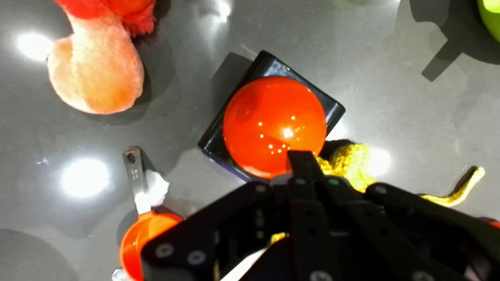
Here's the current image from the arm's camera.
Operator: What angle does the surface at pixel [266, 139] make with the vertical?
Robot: approx. 74°
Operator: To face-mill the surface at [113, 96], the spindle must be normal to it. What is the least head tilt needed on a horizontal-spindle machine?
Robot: approx. 45°
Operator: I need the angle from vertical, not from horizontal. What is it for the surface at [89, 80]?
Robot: approx. 71°
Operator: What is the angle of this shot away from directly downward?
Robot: approx. 7°
